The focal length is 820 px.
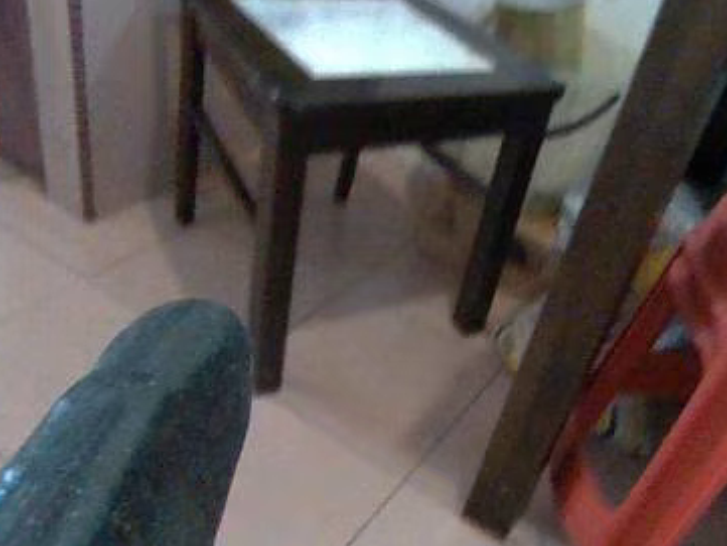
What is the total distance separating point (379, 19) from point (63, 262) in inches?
21.66

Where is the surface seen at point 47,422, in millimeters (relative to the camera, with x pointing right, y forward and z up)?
(-27, 75, -13)

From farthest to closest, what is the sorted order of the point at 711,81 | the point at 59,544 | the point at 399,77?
the point at 399,77
the point at 711,81
the point at 59,544

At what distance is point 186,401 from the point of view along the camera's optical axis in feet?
0.263

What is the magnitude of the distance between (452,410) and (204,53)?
0.579 metres

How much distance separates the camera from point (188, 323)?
0.091m

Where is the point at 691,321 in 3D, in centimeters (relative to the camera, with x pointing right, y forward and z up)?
(30.6, 73.5, -4.5)

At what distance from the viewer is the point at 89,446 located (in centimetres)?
6.9

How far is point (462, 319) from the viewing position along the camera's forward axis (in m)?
1.241

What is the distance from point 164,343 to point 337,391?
102.8 centimetres

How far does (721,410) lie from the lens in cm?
68.6

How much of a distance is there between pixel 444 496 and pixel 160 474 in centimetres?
96.0

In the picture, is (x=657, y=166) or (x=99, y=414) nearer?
(x=99, y=414)

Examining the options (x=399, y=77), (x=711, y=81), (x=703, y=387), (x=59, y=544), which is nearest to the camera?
(x=59, y=544)

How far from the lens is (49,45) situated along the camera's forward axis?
113.8 cm

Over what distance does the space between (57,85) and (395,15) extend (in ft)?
1.535

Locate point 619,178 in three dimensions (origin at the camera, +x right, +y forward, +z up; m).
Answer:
(0.212, 0.664, 0.079)

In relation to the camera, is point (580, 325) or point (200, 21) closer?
point (580, 325)

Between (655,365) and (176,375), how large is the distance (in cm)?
100.1

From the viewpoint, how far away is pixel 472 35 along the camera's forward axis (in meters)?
1.078

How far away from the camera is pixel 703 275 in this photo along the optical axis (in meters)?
0.726

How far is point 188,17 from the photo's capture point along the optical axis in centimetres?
108.1

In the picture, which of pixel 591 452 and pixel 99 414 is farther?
pixel 591 452
